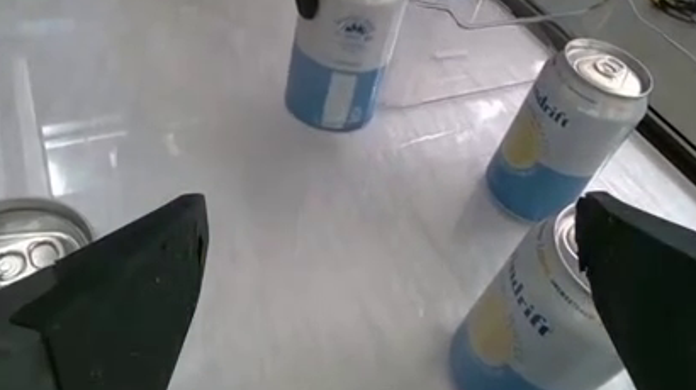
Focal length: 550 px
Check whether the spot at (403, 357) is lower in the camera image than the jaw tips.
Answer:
Yes.
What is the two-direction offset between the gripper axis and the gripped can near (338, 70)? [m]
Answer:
Go 0.015 m to the left and 0.038 m down.
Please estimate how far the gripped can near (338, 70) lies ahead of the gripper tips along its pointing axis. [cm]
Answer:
About 24.6 cm.
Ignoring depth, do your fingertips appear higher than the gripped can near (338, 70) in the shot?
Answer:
No.
